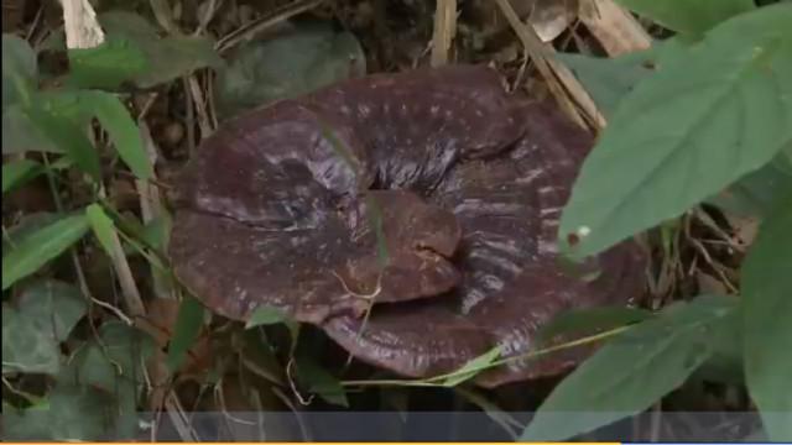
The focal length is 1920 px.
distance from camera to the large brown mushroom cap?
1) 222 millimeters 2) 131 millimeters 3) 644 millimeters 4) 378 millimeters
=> 3
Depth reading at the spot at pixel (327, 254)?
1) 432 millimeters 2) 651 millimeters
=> 2
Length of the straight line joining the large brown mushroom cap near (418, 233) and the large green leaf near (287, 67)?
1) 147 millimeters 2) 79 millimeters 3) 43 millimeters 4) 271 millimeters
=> 1
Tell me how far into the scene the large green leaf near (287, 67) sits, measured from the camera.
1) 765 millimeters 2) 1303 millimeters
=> 1
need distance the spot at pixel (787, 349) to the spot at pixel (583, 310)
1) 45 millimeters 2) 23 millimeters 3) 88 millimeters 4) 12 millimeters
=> 3
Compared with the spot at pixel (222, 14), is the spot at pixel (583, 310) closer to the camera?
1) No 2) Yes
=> 2
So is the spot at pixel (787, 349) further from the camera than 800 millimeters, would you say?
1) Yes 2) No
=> 2
